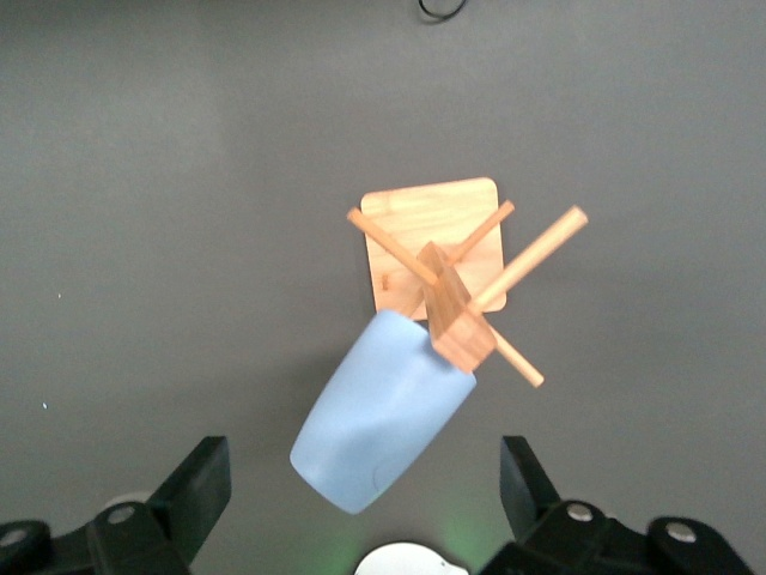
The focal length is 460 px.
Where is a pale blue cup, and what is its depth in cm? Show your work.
Location: (391, 394)
Edge pixels: (331, 379), (421, 450)
Apparent span = sqrt((421 - 331)^2 + (450 - 379)^2) = 115 px
Real span ≈ 6.7 cm
Depth = focal length * real span / apparent span = 460 * 6.7 / 115 = 26.8 cm
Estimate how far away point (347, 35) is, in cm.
51.4
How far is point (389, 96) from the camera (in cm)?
52.7
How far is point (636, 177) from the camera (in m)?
0.537
